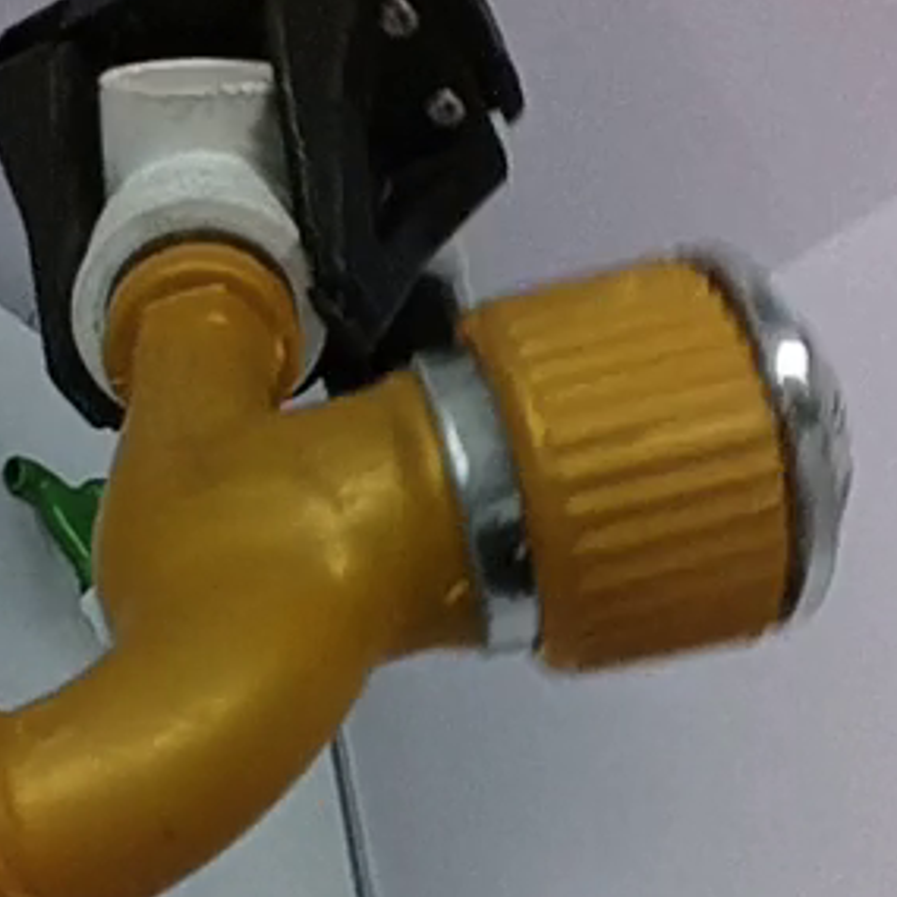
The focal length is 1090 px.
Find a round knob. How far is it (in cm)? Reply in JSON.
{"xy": [668, 407], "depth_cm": 8.6}
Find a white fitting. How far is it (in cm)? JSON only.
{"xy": [193, 124], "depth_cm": 15.8}
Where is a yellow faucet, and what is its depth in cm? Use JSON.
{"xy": [605, 486], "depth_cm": 8.6}
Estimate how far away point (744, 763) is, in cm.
64.3
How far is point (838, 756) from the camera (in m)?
0.605
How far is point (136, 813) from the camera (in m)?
0.081
